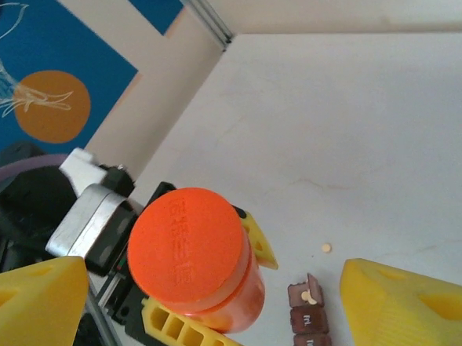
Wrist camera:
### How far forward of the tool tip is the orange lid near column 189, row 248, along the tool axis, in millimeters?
15 millimeters ahead.

